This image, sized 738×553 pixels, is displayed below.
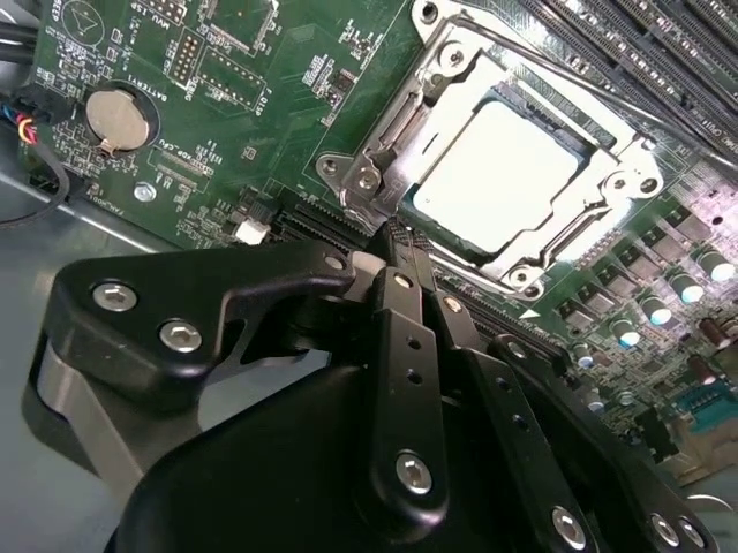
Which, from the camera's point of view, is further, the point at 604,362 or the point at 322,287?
the point at 604,362

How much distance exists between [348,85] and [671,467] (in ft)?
0.706

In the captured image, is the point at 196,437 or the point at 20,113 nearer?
the point at 196,437

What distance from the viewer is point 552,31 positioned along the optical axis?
0.129 m

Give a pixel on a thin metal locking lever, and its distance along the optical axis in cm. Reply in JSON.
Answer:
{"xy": [534, 55], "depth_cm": 13.2}

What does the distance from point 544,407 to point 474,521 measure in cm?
4.4

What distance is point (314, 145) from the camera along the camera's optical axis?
0.154 m

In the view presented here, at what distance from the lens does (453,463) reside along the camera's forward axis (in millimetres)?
76

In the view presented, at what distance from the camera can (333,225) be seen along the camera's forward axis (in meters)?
0.167

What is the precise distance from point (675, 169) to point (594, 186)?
2.9cm

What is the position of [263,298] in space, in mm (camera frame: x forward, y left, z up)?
(92, 21, -5)

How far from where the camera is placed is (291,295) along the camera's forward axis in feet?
0.324

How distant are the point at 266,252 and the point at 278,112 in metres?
0.068

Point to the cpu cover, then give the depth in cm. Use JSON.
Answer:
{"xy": [454, 57], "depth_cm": 13.0}

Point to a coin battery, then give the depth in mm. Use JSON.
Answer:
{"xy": [120, 120], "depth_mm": 146}

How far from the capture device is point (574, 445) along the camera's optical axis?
0.096m

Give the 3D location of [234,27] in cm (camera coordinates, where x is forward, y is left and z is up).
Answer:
(13.4, 3.9, 7.3)

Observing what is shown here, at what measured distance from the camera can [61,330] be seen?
66 mm

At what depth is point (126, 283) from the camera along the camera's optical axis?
73mm
